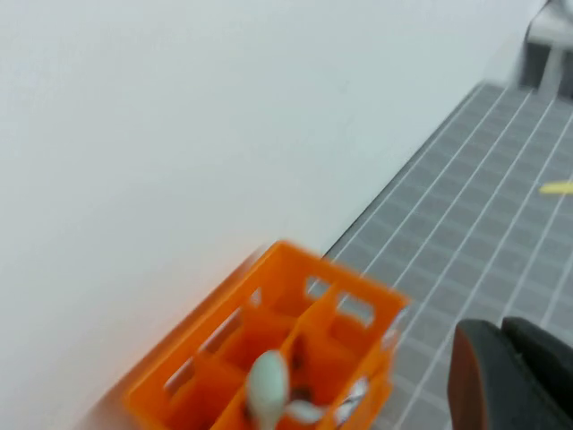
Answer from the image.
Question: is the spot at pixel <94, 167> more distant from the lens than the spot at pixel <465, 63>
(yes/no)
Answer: No

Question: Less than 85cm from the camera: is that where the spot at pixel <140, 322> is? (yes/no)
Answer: Yes

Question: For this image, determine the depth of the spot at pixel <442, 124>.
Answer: About 83.9cm

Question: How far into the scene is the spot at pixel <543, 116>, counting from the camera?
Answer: About 84.0cm

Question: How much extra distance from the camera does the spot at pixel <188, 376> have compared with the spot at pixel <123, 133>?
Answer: About 12.0cm

